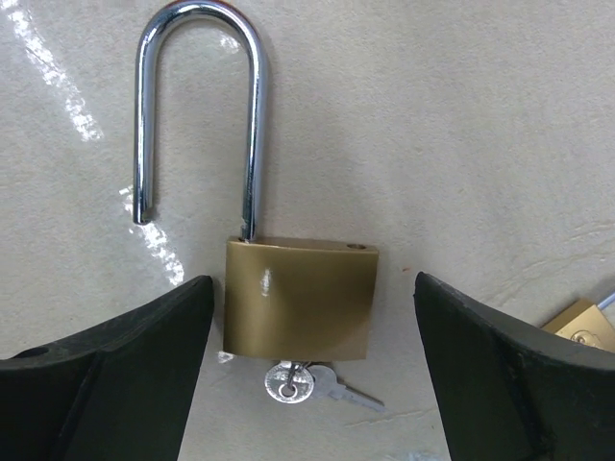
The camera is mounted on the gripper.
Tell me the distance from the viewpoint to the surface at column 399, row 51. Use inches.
5.4 inches

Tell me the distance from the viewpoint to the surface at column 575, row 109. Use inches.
5.8 inches

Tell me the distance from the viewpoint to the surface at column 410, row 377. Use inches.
6.7 inches

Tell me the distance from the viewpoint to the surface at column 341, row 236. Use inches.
6.0 inches

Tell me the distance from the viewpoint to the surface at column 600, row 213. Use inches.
6.3 inches

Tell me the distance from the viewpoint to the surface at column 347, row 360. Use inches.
5.9 inches

